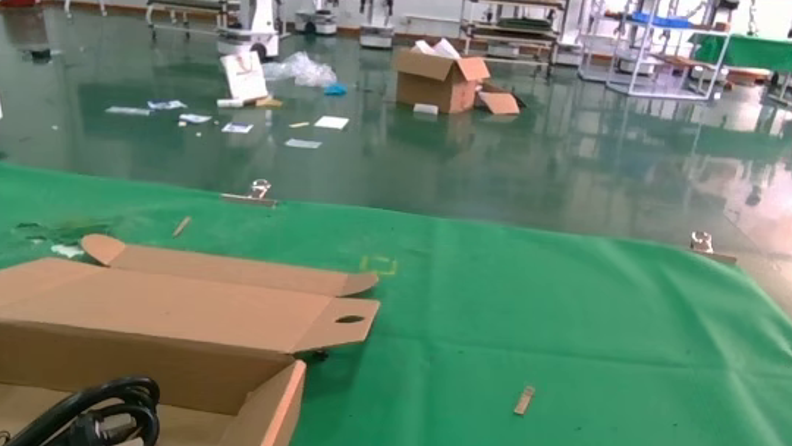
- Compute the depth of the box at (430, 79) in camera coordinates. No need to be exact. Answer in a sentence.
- The box at (430, 79) appears at a camera distance of 415 centimetres.
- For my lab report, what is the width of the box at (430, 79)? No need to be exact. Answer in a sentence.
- In reality, the box at (430, 79) is 35 centimetres wide.
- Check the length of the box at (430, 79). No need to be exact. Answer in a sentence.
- The real-world length of the box at (430, 79) comes to approximately 57 centimetres.
